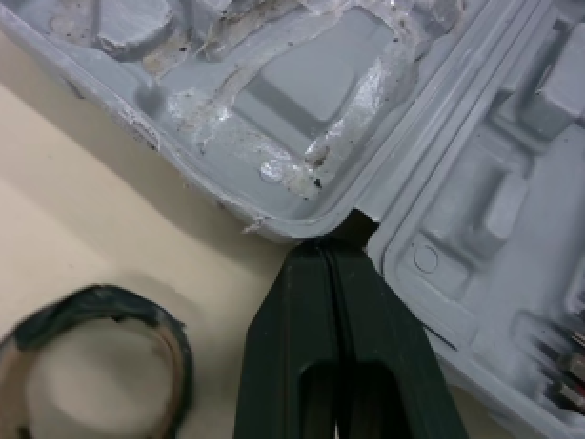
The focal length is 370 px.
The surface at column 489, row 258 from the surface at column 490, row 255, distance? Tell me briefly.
Looks like 0.1 cm.

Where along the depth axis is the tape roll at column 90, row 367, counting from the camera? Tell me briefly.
8.4 cm, roughly.

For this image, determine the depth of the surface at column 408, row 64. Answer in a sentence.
I'd say 11.9 cm.

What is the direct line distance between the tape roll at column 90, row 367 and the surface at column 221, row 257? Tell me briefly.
roughly 4.0 cm

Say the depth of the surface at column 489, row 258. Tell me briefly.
10.4 cm or so.

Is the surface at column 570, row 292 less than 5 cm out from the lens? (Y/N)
N

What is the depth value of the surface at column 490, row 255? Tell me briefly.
10.3 cm, roughly.

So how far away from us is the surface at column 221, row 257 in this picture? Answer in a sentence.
The depth is 10.1 cm.

